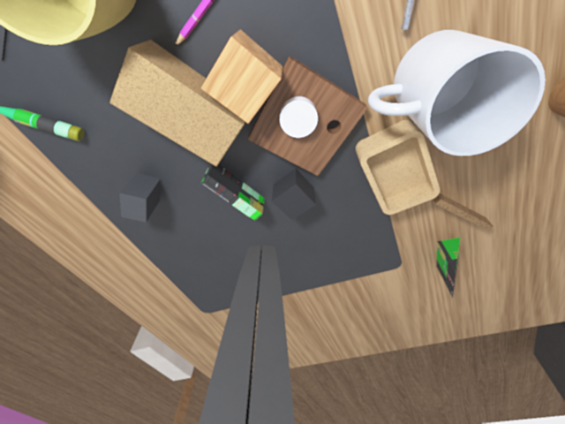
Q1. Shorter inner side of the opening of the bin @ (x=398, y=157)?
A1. 2.3 inches

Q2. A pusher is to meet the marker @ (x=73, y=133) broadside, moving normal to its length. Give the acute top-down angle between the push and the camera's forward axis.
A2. 20°

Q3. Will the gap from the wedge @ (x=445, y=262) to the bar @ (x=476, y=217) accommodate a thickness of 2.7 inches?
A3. No

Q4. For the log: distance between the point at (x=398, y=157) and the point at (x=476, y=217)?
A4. 5.8 inches

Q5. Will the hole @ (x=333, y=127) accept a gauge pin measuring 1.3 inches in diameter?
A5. No

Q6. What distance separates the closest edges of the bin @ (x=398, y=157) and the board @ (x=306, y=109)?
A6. 0.9 inches

